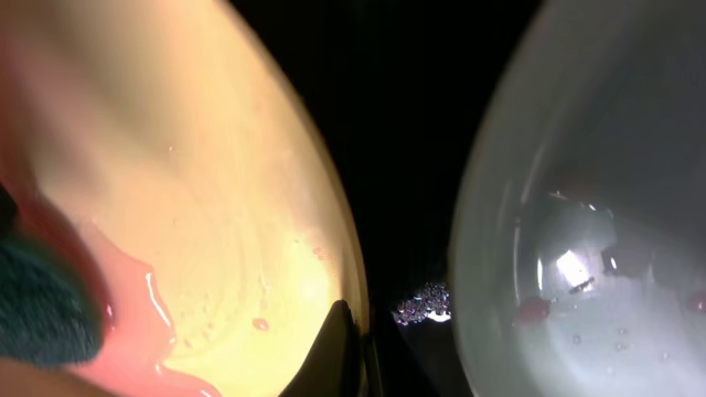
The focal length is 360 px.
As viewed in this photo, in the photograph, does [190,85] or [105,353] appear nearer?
[190,85]

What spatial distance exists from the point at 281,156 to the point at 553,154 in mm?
68

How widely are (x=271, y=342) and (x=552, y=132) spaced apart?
0.103 meters

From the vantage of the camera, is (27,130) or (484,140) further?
(27,130)

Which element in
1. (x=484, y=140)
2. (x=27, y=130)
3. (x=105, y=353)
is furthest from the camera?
(x=105, y=353)

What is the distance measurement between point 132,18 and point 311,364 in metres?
0.092

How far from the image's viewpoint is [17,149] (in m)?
0.111

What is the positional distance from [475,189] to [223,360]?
4.13 inches

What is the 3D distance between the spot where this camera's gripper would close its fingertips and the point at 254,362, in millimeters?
49

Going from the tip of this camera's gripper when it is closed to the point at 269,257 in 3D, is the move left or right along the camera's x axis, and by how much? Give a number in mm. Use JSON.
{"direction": "left", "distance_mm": 24}

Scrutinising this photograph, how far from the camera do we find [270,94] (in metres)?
0.091

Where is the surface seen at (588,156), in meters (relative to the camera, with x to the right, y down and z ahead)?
(0.055, -0.009, 0.082)

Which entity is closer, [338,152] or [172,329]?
[338,152]

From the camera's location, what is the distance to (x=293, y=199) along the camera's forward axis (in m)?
0.100

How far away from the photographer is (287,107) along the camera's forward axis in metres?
0.092

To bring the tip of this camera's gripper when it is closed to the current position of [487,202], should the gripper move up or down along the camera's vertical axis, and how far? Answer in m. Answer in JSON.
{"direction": "up", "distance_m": 0.033}

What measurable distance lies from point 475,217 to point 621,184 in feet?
0.107

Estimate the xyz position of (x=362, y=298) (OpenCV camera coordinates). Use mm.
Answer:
(3, 28, 99)

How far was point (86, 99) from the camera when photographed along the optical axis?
4.05 inches

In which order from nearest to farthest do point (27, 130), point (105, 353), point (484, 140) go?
point (484, 140), point (27, 130), point (105, 353)

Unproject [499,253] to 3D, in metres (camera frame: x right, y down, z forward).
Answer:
(0.040, 0.015, 0.096)

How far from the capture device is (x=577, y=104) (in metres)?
0.079

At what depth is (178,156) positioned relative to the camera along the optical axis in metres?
0.104

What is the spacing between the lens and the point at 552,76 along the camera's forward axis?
0.079m

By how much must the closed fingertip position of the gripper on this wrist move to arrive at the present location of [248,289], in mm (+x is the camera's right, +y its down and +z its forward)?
(-32, -5, 20)

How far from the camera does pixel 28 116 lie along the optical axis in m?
0.107

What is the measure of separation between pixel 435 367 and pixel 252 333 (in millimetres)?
60
